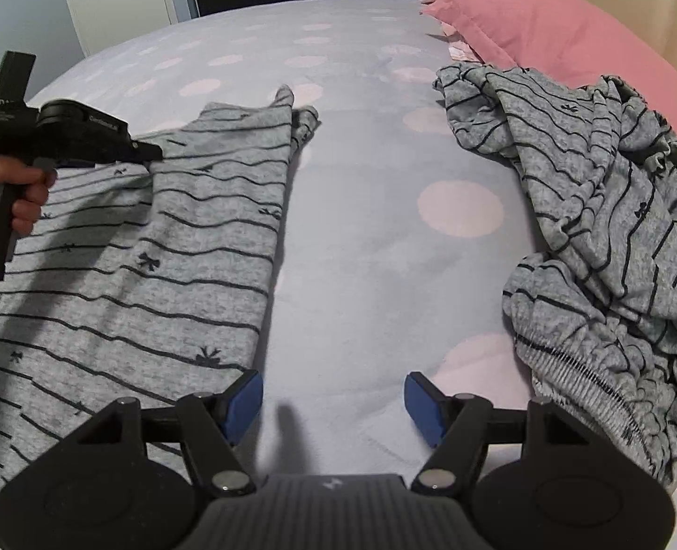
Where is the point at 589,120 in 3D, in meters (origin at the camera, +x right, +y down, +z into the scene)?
(0.224, -0.142, 0.233)

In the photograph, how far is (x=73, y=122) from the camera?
0.18 m

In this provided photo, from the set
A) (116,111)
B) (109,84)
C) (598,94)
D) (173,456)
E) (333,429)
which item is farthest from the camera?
(109,84)

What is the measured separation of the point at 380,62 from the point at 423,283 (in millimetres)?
435

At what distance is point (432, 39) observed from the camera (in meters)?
0.59

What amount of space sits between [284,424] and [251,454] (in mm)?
24

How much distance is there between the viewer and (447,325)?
0.20m

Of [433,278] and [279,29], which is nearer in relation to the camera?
[433,278]

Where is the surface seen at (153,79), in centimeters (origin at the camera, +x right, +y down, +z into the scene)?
(-36.1, -39.1, 54.7)

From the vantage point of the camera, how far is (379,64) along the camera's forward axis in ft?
1.56

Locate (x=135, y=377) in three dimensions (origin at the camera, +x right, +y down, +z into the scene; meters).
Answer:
(-0.120, 0.059, 0.177)

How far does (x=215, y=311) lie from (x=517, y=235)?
0.733 ft

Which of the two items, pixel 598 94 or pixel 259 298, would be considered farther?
pixel 598 94

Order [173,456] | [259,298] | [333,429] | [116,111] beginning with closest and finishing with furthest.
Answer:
1. [173,456]
2. [333,429]
3. [259,298]
4. [116,111]

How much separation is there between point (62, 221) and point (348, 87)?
38.1 cm

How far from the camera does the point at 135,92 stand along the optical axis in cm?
51.9

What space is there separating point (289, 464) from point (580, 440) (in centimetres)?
13.9

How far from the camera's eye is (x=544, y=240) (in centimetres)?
24.3

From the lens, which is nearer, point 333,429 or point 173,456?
point 173,456

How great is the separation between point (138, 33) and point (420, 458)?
2772 millimetres

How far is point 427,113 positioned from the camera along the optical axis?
367mm

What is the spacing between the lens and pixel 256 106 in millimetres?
397

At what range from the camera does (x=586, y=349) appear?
14.0 centimetres
